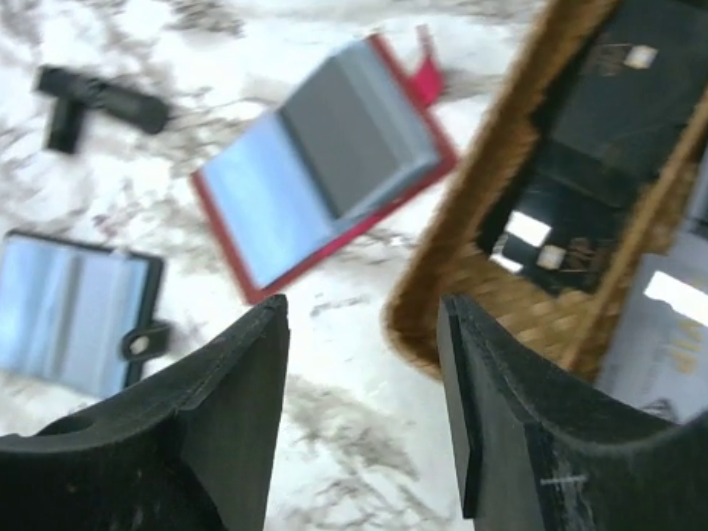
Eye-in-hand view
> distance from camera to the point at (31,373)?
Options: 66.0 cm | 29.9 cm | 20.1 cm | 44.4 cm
44.4 cm
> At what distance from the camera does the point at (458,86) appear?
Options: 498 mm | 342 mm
342 mm
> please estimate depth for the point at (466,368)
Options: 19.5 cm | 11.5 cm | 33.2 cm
11.5 cm
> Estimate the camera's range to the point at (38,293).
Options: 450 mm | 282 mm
450 mm
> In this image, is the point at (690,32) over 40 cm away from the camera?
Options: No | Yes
No
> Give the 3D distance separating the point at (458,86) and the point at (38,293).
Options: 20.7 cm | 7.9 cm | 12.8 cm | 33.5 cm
33.5 cm
